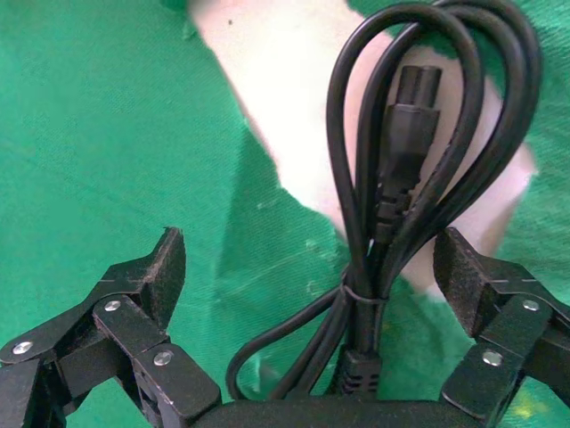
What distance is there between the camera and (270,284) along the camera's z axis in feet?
0.646

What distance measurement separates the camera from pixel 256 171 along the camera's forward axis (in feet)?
0.613

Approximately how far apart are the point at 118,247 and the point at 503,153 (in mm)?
216

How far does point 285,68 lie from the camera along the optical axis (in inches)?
6.64

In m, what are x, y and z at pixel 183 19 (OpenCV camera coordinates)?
(-0.048, -0.092, 0.184)

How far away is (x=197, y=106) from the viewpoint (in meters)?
0.192

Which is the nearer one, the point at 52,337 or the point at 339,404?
the point at 339,404

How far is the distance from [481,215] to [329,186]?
0.062m

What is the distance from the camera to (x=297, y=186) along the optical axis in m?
0.179

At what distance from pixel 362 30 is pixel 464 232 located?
3.33 inches

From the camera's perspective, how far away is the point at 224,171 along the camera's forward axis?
19.5cm

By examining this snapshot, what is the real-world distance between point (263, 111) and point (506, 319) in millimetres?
128

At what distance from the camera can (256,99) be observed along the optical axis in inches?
7.00

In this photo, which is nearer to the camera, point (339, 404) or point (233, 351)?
point (339, 404)

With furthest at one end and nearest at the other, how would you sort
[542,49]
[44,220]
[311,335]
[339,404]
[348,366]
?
[44,220]
[311,335]
[348,366]
[542,49]
[339,404]

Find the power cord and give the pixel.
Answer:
(406, 161)

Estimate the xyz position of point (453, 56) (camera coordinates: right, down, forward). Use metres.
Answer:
(0.060, -0.056, 0.137)

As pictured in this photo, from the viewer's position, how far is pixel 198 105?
0.630 ft
